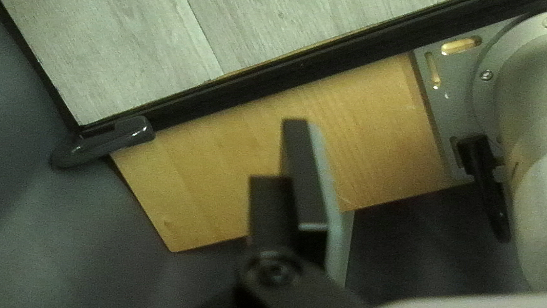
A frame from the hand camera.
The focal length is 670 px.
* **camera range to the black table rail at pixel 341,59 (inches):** 20.7
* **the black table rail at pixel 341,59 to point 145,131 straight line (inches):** 7.1
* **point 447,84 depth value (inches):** 20.8
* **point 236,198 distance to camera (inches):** 24.9
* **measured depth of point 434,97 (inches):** 21.2
